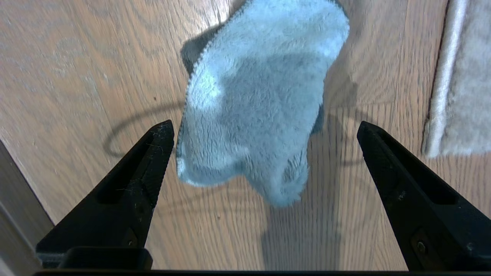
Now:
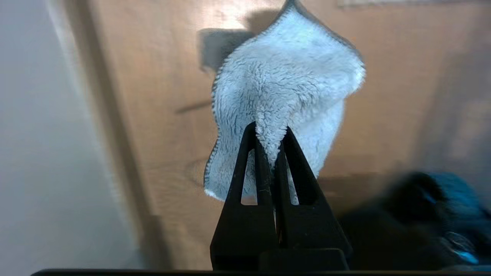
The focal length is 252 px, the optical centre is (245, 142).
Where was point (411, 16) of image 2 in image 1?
out of view
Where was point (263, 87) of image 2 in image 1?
moved
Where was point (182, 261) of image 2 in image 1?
out of view
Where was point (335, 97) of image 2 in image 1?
moved
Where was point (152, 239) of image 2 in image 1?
out of view
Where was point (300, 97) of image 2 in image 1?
moved
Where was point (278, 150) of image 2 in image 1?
moved
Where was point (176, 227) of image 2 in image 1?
out of view
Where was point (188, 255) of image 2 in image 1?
out of view
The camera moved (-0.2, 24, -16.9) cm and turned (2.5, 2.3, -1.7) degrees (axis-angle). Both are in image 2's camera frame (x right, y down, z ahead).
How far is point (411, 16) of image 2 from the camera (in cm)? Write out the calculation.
Match in image 1: out of view, so can't triangulate
Depth ≈ 39.9 cm
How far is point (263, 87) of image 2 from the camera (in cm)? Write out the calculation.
Match in image 1: it moved, so can't triangulate
Depth ≈ 12.0 cm
